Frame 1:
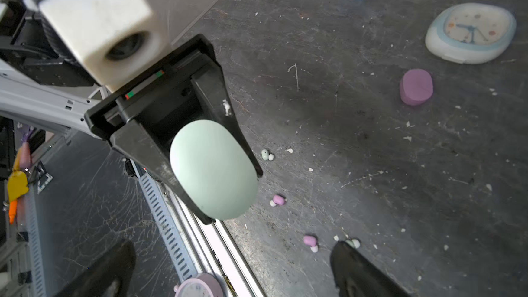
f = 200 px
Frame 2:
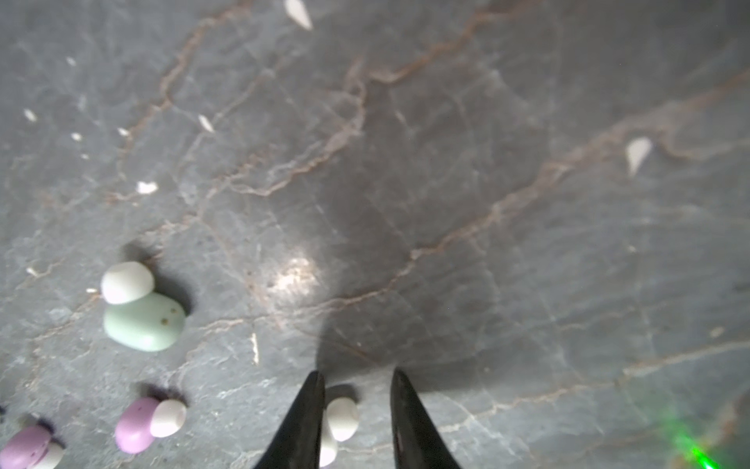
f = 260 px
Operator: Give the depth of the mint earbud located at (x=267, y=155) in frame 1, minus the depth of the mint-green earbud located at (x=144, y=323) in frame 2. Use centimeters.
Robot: 33.6cm
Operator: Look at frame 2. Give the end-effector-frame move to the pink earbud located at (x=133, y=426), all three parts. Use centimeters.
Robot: Left by 8.7cm, down by 2.1cm, back by 0.1cm
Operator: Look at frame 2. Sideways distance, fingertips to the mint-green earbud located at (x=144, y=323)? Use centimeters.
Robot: Left by 6.3cm
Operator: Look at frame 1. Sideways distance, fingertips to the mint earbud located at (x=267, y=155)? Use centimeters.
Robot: Right by 7.0cm
